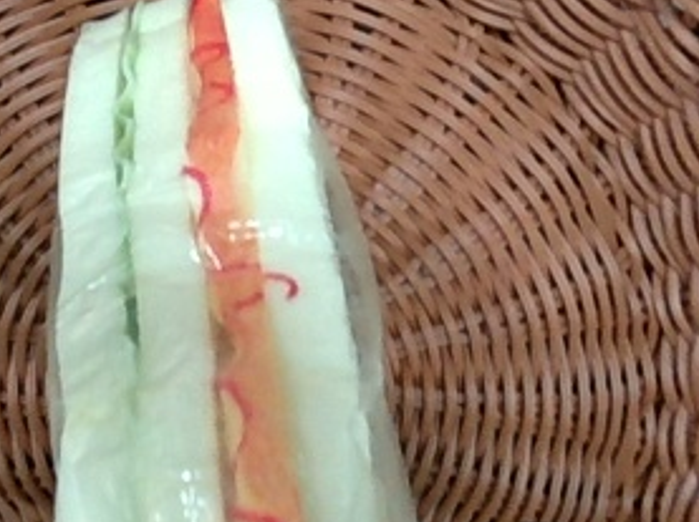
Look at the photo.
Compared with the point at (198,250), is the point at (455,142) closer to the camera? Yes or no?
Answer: No.
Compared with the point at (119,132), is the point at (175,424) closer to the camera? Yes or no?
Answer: Yes.
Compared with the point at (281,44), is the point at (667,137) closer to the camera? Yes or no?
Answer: No.
